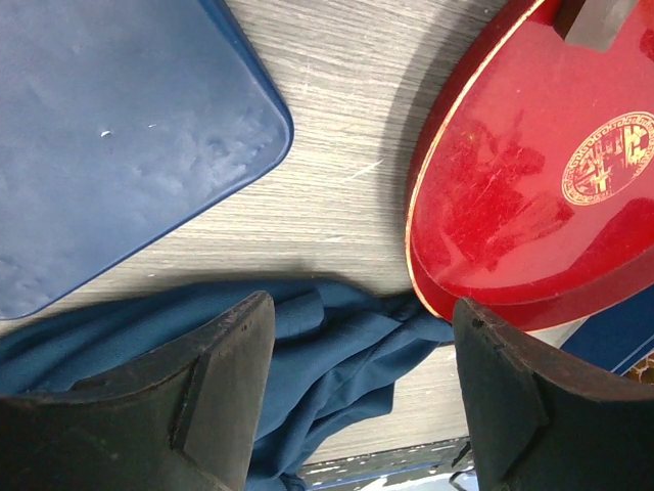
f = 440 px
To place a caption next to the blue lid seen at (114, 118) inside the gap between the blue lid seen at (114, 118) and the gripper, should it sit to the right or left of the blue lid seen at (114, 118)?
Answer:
right
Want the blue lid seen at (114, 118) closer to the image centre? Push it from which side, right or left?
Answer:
left
